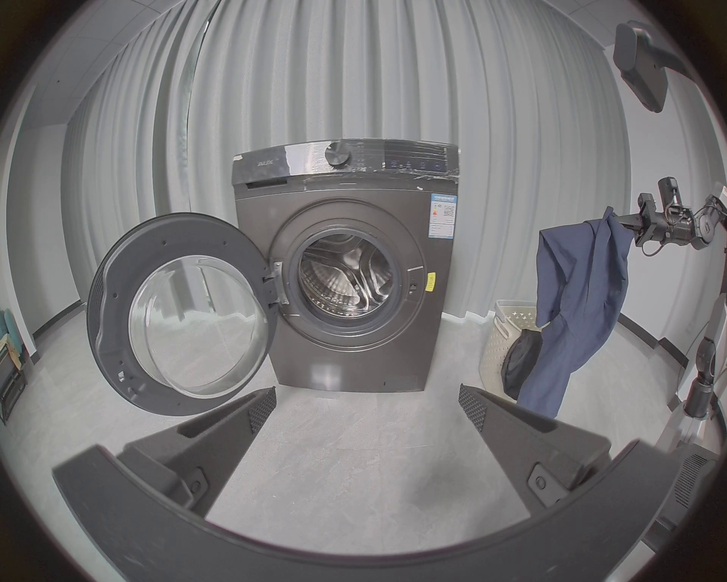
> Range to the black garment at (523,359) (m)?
0.471
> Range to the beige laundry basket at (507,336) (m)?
0.581
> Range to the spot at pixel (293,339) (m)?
0.628
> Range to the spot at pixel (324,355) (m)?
0.647
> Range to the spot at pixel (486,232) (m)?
1.048
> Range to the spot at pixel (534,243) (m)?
1.055
